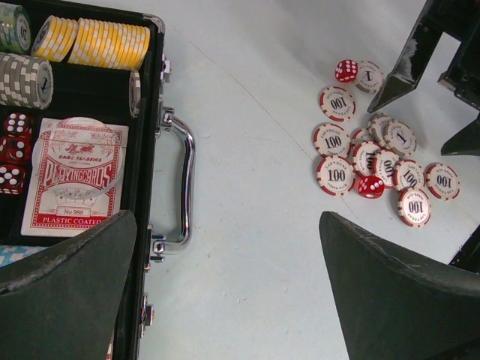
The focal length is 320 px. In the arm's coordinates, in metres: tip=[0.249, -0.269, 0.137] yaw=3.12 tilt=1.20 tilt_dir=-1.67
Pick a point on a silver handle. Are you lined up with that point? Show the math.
Silver handle: at (164, 247)
Where the gripper would land if it went straight down: (195, 248)
Error right in the picture ≈ -0.026 m
Error up in the picture ≈ -0.003 m
Picture right, in the arm's axes = (cos(yaw), sin(yaw)) = (cos(3.12), sin(3.12)) = (-1.000, 0.022)
Picture up, in the arm's axes = (-sin(yaw), cos(yaw)) = (-0.022, -1.000)
Move = error right × picture right + error up × picture up = -0.026 × (-1.000, 0.022) + (-0.003) × (-0.022, -1.000) = (0.026, 0.002) m
Goal = tip + move = (0.249, -0.269) + (0.026, 0.002) = (0.275, -0.267) m
Distance to move = √(0.026² + 0.002²) = 0.026 m
Lined up (within 0.02 m)? 0.026 ≥ 0.02, so no
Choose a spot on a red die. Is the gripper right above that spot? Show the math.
Red die: at (9, 174)
Where the gripper would land if it went straight down: (195, 248)
Error right in the picture ≈ -0.138 m
Error up in the picture ≈ 0.045 m
Picture right, in the arm's axes = (cos(yaw), sin(yaw)) = (cos(3.12), sin(3.12)) = (-1.000, 0.022)
Picture up, in the arm's axes = (-sin(yaw), cos(yaw)) = (-0.022, -1.000)
Move = error right × picture right + error up × picture up = -0.138 × (-1.000, 0.022) + 0.045 × (-0.022, -1.000) = (0.137, -0.048) m
Goal = tip + move = (0.249, -0.269) + (0.137, -0.048) = (0.386, -0.317) m
Distance to move = √(0.137² + (-0.048)²) = 0.145 m
Lined up (within 0.02 m)? 0.145 ≥ 0.02, so no
